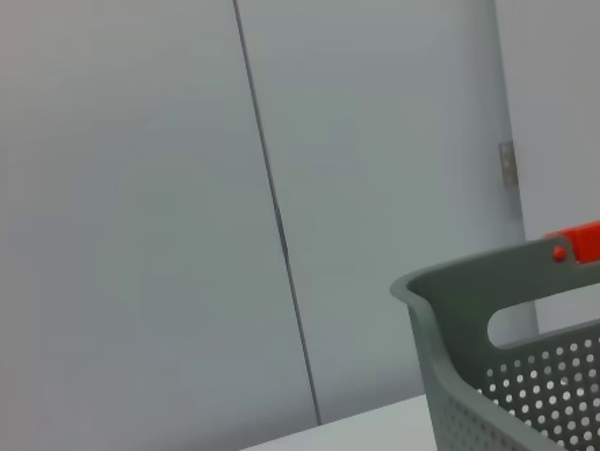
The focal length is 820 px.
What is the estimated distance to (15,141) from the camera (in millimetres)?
727

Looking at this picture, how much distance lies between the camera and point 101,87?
74.2cm

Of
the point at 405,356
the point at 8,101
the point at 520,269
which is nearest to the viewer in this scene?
the point at 520,269

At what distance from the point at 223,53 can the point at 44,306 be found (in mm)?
286

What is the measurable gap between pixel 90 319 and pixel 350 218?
0.895 feet

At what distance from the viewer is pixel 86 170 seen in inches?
29.40

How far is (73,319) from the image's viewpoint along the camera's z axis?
0.76 meters

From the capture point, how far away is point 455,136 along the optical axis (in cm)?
84.4

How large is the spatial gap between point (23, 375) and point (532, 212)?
0.51m

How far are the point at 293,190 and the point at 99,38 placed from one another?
22.8 centimetres

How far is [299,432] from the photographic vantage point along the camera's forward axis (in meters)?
0.80

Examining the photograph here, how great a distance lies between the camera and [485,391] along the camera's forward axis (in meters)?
0.53

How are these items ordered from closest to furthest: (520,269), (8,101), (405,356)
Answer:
(520,269)
(8,101)
(405,356)

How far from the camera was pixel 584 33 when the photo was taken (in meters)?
0.71

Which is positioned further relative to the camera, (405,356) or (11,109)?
(405,356)

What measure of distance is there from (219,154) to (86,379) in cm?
24.7

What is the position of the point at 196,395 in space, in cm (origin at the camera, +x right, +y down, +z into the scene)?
(-10.2, 16.8, 80.0)

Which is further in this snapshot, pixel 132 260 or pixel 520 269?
pixel 132 260

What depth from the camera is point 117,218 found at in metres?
0.76

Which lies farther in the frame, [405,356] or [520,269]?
[405,356]

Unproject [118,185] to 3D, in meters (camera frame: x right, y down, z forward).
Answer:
(-0.167, -0.037, 0.756)

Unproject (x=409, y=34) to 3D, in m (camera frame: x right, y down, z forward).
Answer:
(0.106, -0.186, 0.817)
